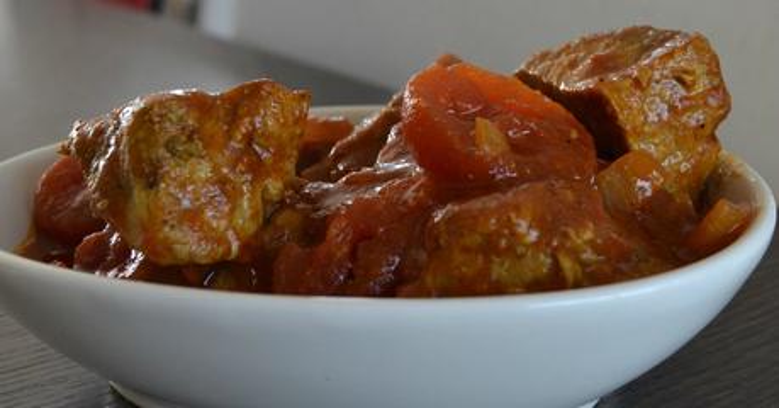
Judging from the image, the meat chunk @ (530, 245) is about 1.7 inches long.
Taking its longest dimension, the tomato piece @ (489, 123) measures about 1.5 inches.
Measured across, the browned pork chunk @ (192, 169) comes to 1.6 inches.
Looking through the camera, the tomato piece @ (489, 123) is about 13.5 inches away.
The depth of the meat chunk @ (530, 245) is 12.4 inches.
